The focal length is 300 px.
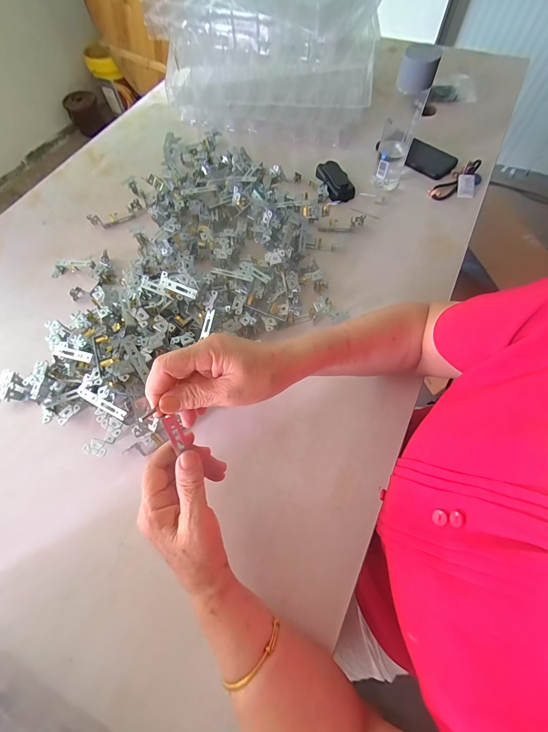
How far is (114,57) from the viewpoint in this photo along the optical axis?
6.237 ft

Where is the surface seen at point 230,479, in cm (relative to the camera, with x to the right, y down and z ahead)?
(-5.6, 14.7, 38.6)

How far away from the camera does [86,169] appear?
0.69m

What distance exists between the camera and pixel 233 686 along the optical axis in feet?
0.85

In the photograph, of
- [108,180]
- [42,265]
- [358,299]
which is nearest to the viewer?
[358,299]

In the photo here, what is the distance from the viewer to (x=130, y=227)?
1.963ft

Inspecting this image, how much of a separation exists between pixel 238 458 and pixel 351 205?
0.54 metres

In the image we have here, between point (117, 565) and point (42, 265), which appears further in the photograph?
point (42, 265)

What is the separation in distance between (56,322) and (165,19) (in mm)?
645

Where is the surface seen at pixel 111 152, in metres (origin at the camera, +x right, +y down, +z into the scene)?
(-0.402, -0.528, 0.735)

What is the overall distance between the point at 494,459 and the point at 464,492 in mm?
36

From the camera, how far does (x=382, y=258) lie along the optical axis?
551mm

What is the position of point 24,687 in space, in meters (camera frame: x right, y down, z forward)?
(-0.263, 0.338, 0.313)

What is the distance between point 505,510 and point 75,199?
0.87 metres

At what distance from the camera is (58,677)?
31.8 cm

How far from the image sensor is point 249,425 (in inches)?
16.11

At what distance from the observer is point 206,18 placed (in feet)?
1.86

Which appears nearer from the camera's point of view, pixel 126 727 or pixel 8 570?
pixel 126 727

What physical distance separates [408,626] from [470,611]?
0.195 ft

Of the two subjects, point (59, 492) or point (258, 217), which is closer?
point (59, 492)

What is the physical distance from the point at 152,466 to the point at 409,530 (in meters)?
0.24

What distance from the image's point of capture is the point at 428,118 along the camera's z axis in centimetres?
73.4

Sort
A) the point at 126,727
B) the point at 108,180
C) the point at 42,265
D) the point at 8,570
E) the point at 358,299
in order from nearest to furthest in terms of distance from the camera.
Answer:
the point at 126,727 < the point at 8,570 < the point at 358,299 < the point at 42,265 < the point at 108,180
